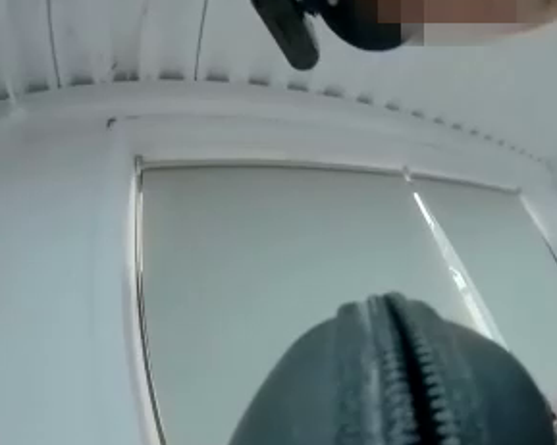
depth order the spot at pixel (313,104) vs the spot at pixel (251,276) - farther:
The spot at pixel (313,104)
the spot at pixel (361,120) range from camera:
6.0 feet
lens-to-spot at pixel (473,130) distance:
6.7 feet
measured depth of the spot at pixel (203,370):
3.1 feet
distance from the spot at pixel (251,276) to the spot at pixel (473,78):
6.3 feet
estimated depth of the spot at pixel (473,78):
5.5 feet
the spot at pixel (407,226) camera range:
5.2 feet
